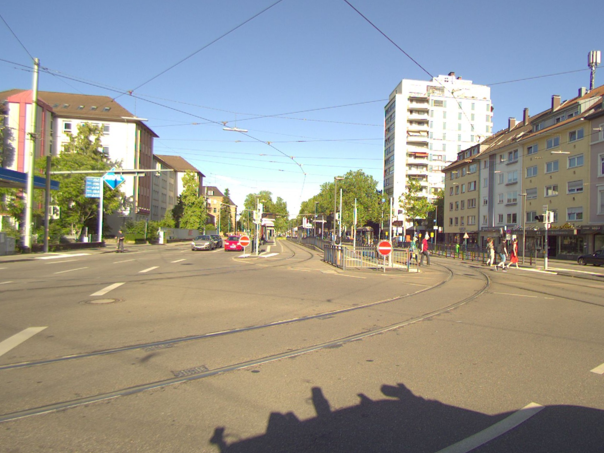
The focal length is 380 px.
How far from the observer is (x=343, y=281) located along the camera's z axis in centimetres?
1151

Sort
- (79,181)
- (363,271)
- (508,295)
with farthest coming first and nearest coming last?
(79,181) → (363,271) → (508,295)

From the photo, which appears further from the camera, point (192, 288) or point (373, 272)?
point (373, 272)

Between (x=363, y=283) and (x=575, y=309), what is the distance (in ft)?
17.5

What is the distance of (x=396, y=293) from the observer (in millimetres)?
9468

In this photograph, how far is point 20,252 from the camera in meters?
23.9

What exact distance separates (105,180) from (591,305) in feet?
157

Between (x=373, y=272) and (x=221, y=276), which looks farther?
(x=373, y=272)

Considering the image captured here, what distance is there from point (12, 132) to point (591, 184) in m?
69.6

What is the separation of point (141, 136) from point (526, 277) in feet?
198

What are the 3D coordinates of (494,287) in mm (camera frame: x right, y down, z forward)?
(5663, 1727, 10785)

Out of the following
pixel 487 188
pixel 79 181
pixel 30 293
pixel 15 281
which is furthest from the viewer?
pixel 487 188

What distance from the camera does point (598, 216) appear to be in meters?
36.0

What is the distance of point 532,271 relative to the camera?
16.6 m

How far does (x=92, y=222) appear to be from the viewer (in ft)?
169

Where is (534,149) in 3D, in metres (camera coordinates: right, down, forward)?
(29.16, -9.25, 45.67)

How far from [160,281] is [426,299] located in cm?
694

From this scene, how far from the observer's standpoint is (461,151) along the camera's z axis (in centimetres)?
6545

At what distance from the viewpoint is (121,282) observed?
10.2 meters

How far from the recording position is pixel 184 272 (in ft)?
42.5

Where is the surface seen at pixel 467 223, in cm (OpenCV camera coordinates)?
(2764, -42, 6148)

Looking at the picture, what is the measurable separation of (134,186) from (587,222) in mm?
58745

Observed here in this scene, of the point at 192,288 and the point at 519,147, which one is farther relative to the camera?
the point at 519,147
